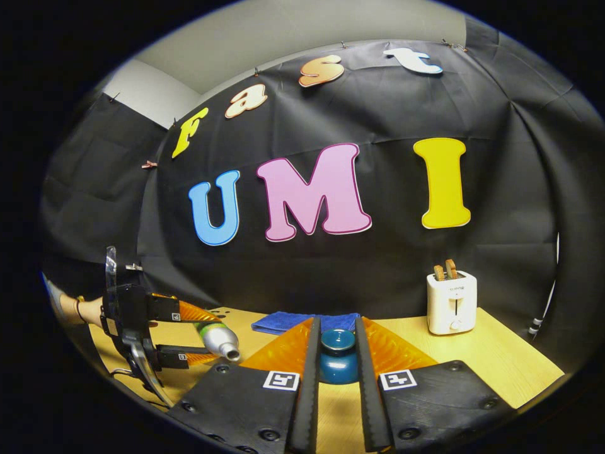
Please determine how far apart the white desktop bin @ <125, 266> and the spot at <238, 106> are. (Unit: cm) Not in frame
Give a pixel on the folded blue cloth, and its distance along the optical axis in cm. <285, 321>, 68.4 cm
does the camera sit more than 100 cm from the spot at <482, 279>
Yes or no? No
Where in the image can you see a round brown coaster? Not in the image
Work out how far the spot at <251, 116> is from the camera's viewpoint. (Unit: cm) 89.6
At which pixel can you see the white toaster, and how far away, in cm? <451, 301>, 35.8 cm
